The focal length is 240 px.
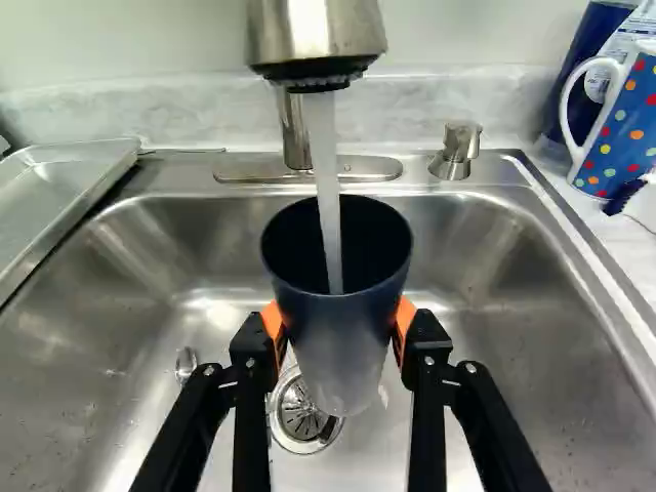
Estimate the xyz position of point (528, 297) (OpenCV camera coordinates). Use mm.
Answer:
(219, 47, 278)

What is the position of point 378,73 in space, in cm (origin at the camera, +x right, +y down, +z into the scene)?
(5.6, -24.7, 32.8)

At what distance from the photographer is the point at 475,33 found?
30.6cm

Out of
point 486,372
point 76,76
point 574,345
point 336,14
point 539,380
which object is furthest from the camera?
point 76,76

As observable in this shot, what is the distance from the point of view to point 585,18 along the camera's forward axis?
0.764 feet

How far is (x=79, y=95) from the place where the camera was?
0.347 meters

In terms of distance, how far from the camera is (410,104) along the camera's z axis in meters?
0.344

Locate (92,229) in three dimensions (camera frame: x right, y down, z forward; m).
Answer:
(-0.297, -0.033, 0.293)

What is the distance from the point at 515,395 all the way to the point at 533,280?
14.0 cm

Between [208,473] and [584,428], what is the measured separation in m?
0.408

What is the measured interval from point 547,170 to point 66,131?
732 millimetres

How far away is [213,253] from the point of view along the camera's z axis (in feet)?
1.285

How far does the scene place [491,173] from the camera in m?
0.327

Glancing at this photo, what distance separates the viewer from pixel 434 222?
0.332 m

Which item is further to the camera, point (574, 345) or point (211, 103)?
point (211, 103)

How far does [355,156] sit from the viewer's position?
34.8 cm

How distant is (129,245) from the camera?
13.17 inches

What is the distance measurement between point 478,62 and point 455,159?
15.5 centimetres

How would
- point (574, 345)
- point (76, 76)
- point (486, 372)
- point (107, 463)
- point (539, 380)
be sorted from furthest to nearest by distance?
point (76, 76) > point (107, 463) > point (539, 380) > point (574, 345) > point (486, 372)

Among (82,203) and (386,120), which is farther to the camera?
(386,120)

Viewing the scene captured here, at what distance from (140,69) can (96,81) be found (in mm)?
73

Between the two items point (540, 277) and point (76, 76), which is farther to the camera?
point (76, 76)

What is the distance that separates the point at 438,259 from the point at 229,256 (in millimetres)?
328
